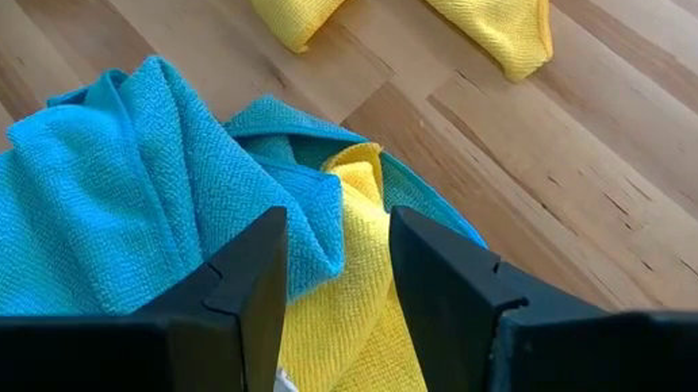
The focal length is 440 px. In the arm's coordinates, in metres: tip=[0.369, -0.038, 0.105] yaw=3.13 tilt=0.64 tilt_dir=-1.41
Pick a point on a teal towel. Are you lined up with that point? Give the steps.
Teal towel: at (119, 196)
Going straight down, the gripper lands at: (352, 239)
Gap right in the image ≈ -0.087 m
Gap up in the image ≈ 0.015 m
Image right, in the arm's axes = (cos(yaw), sin(yaw)) = (cos(3.13), sin(3.13)) = (-1.000, 0.012)
Image up, in the arm's axes = (-sin(yaw), cos(yaw)) = (-0.012, -1.000)
Move = gap right · image right + gap up · image up = -0.087 · (-1.000, 0.012) + 0.015 · (-0.012, -1.000) = (0.087, -0.016) m
New position = tip + move = (0.369, -0.038) + (0.087, -0.016) = (0.456, -0.054) m
Distance to move = √(0.087² + (-0.016)²) = 0.088 m
Lined up (within 0.02 m)? 0.088 ≥ 0.02, so no
